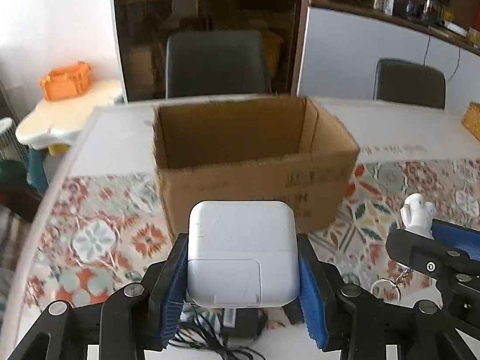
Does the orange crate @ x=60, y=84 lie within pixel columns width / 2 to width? No.
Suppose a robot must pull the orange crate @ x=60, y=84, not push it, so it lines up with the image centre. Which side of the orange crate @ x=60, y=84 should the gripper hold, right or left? Right.
